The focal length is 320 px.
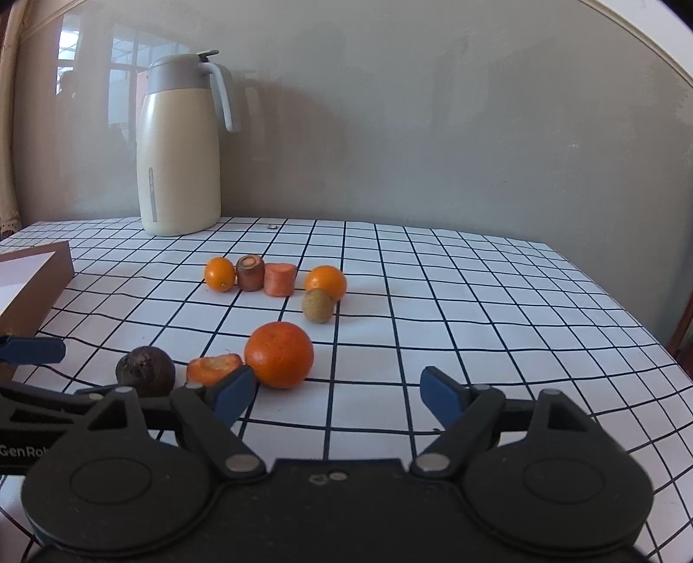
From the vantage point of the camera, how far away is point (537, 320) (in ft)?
0.94

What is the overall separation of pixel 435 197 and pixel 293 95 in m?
0.29

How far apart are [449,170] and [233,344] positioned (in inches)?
17.50

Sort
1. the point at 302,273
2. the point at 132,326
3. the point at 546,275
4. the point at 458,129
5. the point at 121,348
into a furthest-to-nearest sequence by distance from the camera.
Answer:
the point at 458,129 → the point at 546,275 → the point at 302,273 → the point at 132,326 → the point at 121,348

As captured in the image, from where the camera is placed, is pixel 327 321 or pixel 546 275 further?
pixel 546 275

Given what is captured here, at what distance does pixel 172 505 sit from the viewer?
0.04 metres

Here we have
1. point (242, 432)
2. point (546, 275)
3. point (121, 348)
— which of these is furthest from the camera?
point (546, 275)

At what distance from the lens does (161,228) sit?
1.363 ft

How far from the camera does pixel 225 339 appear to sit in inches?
9.39

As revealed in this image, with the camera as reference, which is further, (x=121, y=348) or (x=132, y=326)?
(x=132, y=326)

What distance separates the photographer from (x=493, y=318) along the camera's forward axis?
0.29 m

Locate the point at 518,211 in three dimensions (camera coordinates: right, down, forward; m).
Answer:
(0.326, -0.153, 0.515)

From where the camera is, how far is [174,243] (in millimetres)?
408

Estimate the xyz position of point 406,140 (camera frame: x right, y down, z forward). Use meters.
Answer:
(0.107, -0.251, 0.476)

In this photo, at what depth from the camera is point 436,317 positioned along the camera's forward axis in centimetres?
28.5

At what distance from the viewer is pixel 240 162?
500 millimetres

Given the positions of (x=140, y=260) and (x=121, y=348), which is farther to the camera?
(x=140, y=260)

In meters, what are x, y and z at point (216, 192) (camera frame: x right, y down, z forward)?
(-0.189, -0.156, 0.453)

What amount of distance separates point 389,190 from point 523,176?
0.25 metres

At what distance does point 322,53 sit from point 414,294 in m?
0.41

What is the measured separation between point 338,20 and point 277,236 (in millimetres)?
376

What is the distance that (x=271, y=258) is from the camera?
37.6 centimetres

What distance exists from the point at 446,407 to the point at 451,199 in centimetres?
47.9
